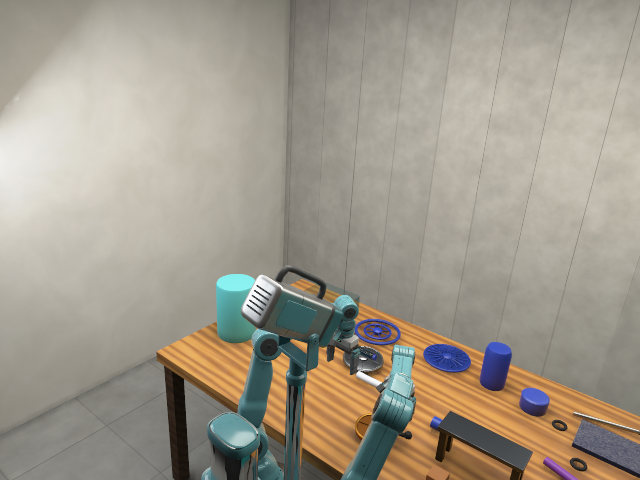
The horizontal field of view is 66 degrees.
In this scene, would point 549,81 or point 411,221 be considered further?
point 411,221

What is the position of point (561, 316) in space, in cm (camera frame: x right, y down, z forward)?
(141.2, 44.7, 287.7)

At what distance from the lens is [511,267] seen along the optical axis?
2985 mm

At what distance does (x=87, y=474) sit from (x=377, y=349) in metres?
1.576

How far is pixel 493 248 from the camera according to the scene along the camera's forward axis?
3024 mm

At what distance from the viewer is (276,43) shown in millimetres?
3472

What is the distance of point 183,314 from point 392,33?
2.331 meters

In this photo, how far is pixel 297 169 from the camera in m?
3.840

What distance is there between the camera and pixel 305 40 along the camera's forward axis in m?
3.477

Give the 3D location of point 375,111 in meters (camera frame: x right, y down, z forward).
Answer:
(0.370, -0.856, 3.280)

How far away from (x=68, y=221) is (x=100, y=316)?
63.8 cm

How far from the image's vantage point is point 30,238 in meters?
2.496

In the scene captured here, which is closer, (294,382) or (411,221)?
(294,382)

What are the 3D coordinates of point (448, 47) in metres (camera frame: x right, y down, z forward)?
(0.750, -1.123, 2.872)

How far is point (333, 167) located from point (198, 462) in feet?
6.971

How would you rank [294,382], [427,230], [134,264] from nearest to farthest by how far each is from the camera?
[294,382], [134,264], [427,230]

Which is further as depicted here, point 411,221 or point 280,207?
point 280,207

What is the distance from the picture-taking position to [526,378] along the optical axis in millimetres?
2133

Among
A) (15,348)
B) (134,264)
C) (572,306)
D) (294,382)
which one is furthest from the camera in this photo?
(134,264)

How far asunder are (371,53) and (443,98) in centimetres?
58.4

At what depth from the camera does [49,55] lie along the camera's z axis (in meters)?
2.338

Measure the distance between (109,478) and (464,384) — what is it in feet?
5.842

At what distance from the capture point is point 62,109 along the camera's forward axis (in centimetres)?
245.0
